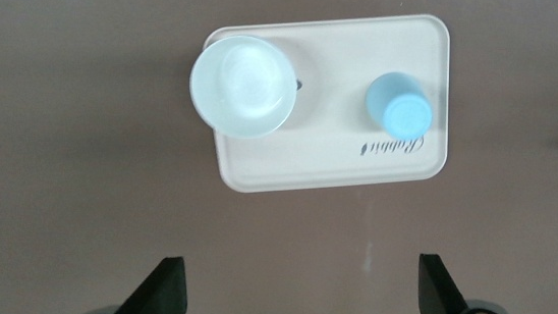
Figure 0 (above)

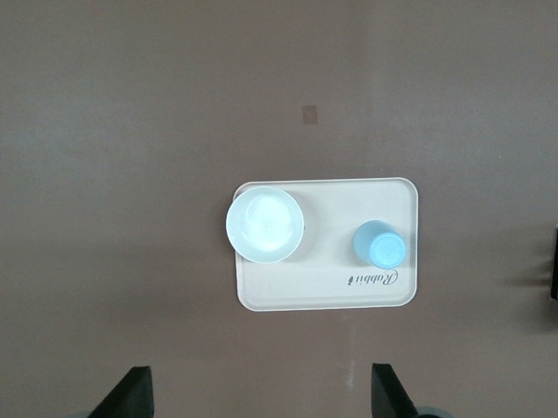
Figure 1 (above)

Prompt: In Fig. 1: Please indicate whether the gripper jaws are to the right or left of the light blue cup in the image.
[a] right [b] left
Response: b

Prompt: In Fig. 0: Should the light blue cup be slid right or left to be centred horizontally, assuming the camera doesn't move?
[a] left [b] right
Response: a

